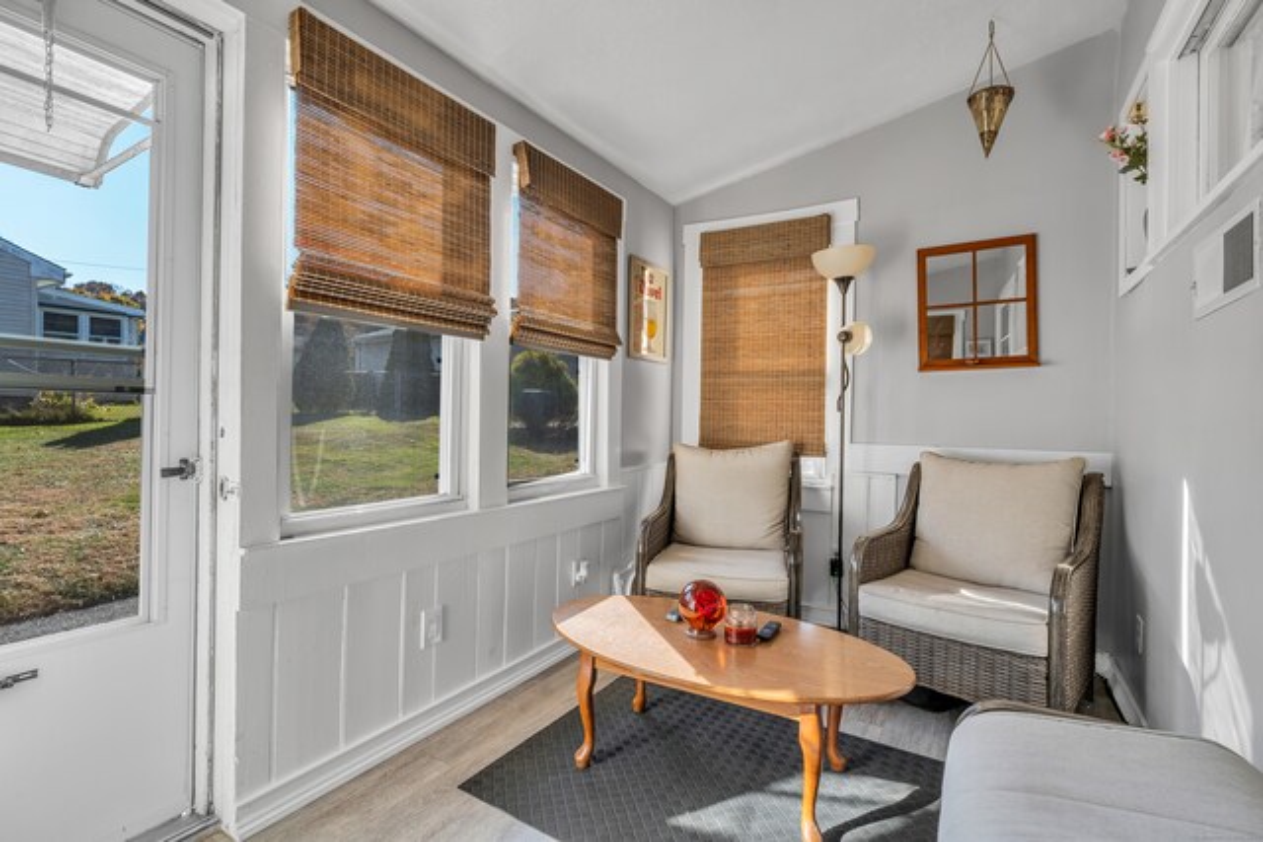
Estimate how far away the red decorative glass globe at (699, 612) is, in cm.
190.7
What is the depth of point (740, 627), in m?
1.860
